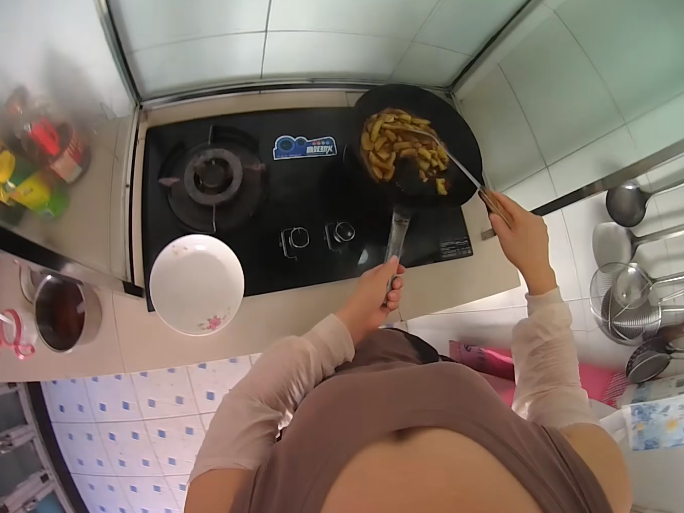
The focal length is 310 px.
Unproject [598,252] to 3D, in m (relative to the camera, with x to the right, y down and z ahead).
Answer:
(0.502, -0.015, 0.459)

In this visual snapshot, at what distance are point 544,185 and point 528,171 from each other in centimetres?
5.8

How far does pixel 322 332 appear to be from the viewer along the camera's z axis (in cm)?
42.7

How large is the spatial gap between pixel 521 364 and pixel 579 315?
1.121 feet

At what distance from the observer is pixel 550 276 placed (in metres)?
0.370

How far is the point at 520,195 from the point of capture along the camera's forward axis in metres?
0.702

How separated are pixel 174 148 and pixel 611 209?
0.898 metres

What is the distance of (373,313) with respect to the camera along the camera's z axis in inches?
18.17

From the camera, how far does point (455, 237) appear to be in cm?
71.0

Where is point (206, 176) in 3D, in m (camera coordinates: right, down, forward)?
(-0.275, -0.163, 0.573)

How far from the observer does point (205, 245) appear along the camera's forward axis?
21.16 inches

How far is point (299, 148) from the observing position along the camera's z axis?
0.663 meters

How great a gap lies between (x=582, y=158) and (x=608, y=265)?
263mm

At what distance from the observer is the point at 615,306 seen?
16.17 inches

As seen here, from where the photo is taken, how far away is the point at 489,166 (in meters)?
0.771

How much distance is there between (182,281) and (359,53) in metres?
0.629

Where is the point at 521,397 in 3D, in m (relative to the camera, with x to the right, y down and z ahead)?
(0.261, 0.205, 0.368)
